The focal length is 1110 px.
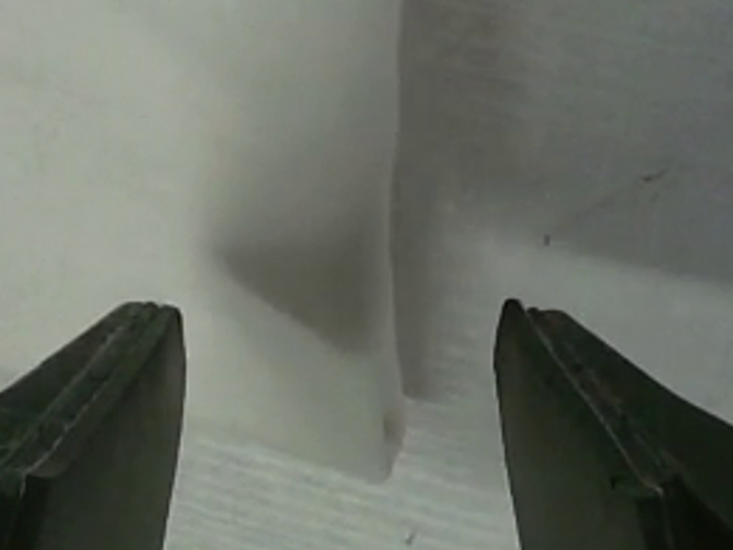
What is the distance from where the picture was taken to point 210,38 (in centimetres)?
15.9

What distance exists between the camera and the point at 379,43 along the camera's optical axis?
0.154 metres

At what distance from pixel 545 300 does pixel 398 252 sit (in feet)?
0.078

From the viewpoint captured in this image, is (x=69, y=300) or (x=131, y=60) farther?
(x=69, y=300)

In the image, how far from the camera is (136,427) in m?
0.122

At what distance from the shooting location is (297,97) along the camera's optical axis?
0.160 m

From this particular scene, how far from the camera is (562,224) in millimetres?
164

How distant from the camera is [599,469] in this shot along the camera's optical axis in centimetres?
9.6

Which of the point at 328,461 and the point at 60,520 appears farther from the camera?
the point at 328,461

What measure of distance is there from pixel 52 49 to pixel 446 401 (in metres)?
0.086

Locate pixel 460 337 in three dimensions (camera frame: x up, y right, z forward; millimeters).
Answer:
(-10, 15, 180)

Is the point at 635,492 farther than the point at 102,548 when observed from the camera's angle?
No

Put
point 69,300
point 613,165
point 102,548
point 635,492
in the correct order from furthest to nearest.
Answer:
point 69,300 > point 613,165 > point 102,548 > point 635,492

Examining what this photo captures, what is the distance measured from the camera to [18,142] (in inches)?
7.10

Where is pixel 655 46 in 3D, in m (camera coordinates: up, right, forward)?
(0.030, 0.038, 0.146)

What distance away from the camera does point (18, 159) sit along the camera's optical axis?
0.597 ft

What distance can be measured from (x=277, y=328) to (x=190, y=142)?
34mm

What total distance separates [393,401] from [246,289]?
3.2cm

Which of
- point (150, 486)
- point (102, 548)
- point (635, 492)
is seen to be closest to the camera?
point (635, 492)

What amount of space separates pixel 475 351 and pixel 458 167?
0.033 m

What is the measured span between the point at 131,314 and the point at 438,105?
0.054m

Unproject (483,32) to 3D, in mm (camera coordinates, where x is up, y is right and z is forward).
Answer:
(34, 16, 152)

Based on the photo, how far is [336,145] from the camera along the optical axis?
162 millimetres
